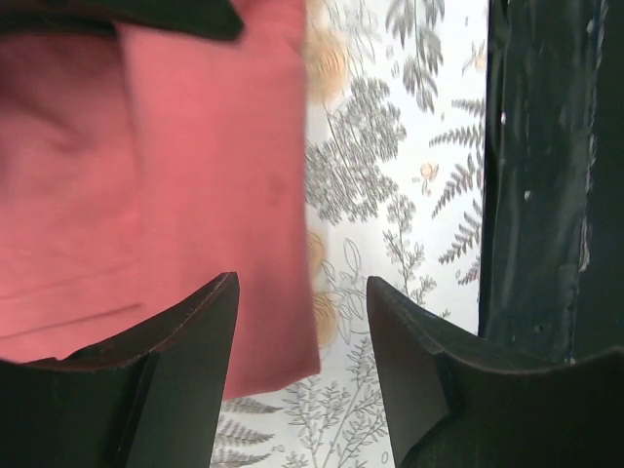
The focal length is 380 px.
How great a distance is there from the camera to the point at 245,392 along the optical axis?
213 mm

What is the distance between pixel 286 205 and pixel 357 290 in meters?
0.069

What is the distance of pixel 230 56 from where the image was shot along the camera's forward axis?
180 mm

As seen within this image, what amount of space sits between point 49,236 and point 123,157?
0.186 feet

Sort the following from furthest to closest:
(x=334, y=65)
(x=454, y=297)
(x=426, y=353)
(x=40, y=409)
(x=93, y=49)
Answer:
(x=454, y=297) > (x=334, y=65) > (x=93, y=49) > (x=426, y=353) > (x=40, y=409)

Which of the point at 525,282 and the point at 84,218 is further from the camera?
the point at 525,282

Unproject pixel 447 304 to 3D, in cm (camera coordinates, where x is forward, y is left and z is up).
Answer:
(24.1, -9.0, -4.2)

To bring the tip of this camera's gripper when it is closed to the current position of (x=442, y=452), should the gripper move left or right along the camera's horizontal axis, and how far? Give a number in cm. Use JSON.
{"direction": "right", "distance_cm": 2.8}

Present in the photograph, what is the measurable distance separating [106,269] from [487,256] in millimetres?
225

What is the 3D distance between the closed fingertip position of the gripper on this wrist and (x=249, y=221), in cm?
6.3

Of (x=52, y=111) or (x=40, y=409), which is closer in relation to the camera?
(x=40, y=409)

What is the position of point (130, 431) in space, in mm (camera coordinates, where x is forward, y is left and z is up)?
(62, 28, -32)

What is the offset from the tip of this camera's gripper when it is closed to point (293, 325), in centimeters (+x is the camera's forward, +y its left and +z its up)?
(6.6, 0.4, -3.1)

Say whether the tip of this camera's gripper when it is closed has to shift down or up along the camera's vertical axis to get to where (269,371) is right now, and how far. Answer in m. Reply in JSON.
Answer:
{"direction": "down", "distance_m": 0.057}

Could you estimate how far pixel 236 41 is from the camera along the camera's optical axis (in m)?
0.181

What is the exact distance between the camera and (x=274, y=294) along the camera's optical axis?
210 millimetres

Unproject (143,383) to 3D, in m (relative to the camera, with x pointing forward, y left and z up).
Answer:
(0.065, 0.027, -0.025)

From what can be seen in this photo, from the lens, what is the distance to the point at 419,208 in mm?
231

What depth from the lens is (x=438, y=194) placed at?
23.2cm

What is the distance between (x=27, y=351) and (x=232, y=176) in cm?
14.6

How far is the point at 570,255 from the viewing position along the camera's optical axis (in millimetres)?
251

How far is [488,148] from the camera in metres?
0.235

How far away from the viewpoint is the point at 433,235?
9.23 inches

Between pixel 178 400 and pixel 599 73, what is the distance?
302mm

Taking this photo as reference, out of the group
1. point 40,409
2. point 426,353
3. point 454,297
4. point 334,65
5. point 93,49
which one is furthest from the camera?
point 454,297

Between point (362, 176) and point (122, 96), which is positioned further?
point (362, 176)

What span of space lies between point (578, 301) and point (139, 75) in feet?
0.976
